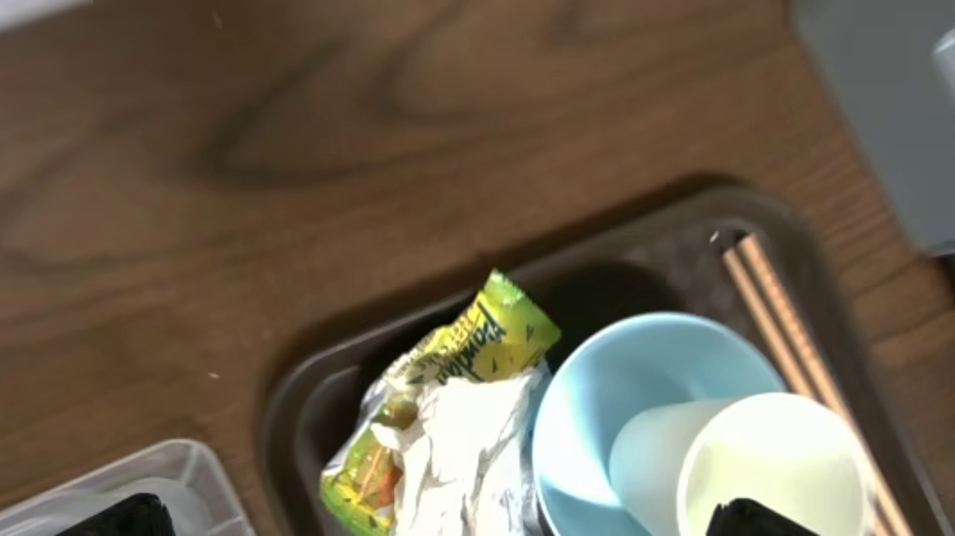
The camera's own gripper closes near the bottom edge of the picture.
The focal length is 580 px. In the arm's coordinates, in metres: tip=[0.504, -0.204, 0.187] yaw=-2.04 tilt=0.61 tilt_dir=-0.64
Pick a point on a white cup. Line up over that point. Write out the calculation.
White cup: at (765, 449)
Where the gripper would land: (398, 456)
Error right in the image ≈ 0.134 m
Error up in the image ≈ 0.005 m
Image right, in the arm's axes = (cos(yaw), sin(yaw)) = (cos(-2.04), sin(-2.04)) = (-0.452, -0.892)
Image up, in the arm's axes = (-sin(yaw), cos(yaw)) = (0.892, -0.452)
Move = error right * image right + error up * image up = 0.134 * (-0.452, -0.892) + 0.005 * (0.892, -0.452) = (-0.056, -0.122) m
Goal = tip + move = (0.504, -0.204) + (-0.056, -0.122) = (0.448, -0.326) m
Length of the move = sqrt((-0.056)^2 + (-0.122)^2) = 0.134 m
Lined up before moving (within 0.02 m)? 0.134 >= 0.02, so no
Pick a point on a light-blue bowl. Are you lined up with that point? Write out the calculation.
Light-blue bowl: at (662, 359)
Where the gripper would land: (398, 456)
Error right in the image ≈ 0.128 m
Error up in the image ≈ 0.044 m
Image right, in the arm's axes = (cos(yaw), sin(yaw)) = (cos(-2.04), sin(-2.04)) = (-0.452, -0.892)
Image up, in the arm's axes = (-sin(yaw), cos(yaw)) = (0.892, -0.452)
Move = error right * image right + error up * image up = 0.128 * (-0.452, -0.892) + 0.044 * (0.892, -0.452) = (-0.019, -0.134) m
Goal = tip + move = (0.504, -0.204) + (-0.019, -0.134) = (0.485, -0.338) m
Length of the move = sqrt((-0.019)^2 + (-0.134)^2) = 0.135 m
Lined up (within 0.02 m)? 0.135 >= 0.02, so no
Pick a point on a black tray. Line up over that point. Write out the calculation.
Black tray: at (645, 268)
Where the gripper would land: (398, 456)
Error right in the image ≈ 0.128 m
Error up in the image ≈ 0.093 m
Image right, in the arm's axes = (cos(yaw), sin(yaw)) = (cos(-2.04), sin(-2.04)) = (-0.452, -0.892)
Image up, in the arm's axes = (-sin(yaw), cos(yaw)) = (0.892, -0.452)
Move = error right * image right + error up * image up = 0.128 * (-0.452, -0.892) + 0.093 * (0.892, -0.452) = (0.025, -0.156) m
Goal = tip + move = (0.504, -0.204) + (0.025, -0.156) = (0.529, -0.360) m
Length of the move = sqrt(0.025^2 + (-0.156)^2) = 0.158 m
Lined up before moving (within 0.02 m)? 0.158 >= 0.02, so no
